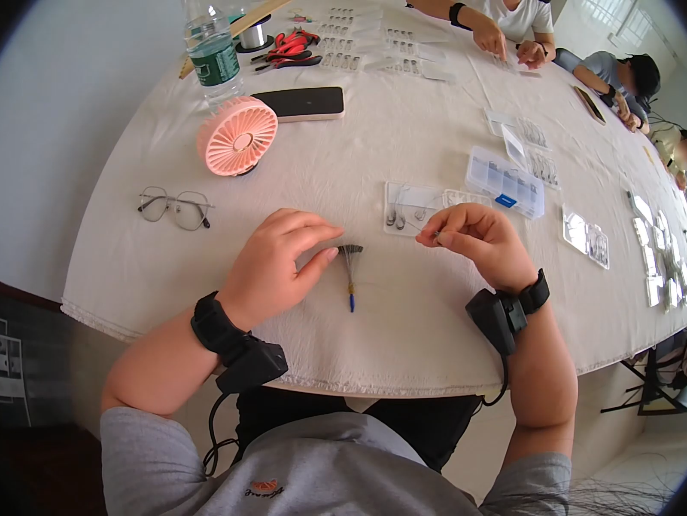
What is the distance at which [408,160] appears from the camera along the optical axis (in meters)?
0.322

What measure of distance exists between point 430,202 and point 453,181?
0.054 m

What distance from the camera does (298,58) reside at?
0.364 m

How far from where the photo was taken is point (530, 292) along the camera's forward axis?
20.5 cm

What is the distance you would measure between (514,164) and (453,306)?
25.3cm

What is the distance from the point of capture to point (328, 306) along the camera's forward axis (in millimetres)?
263

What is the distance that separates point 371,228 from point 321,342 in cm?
13.5

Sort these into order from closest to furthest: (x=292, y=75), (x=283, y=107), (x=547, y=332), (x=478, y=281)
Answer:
1. (x=547, y=332)
2. (x=478, y=281)
3. (x=283, y=107)
4. (x=292, y=75)

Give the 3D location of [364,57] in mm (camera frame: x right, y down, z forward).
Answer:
(38, -375, 390)

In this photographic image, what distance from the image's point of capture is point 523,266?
0.201 meters

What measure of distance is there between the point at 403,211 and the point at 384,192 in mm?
33

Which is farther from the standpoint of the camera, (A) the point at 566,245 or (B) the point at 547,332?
(A) the point at 566,245

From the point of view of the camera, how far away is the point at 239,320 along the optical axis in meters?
0.208

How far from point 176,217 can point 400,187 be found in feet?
0.934

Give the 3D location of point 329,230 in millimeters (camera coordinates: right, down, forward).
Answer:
(-13, -25, 239)

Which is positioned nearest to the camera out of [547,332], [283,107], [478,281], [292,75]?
[547,332]

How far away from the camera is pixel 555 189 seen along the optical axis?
32.7 cm

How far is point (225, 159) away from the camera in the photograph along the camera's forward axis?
0.782 ft

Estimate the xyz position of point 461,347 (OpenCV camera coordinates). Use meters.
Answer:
(0.129, 0.098, 0.256)

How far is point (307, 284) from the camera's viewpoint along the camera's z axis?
229mm

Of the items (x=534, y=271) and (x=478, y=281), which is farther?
(x=478, y=281)

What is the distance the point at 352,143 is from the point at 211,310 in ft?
0.866

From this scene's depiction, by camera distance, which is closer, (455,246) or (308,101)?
(455,246)
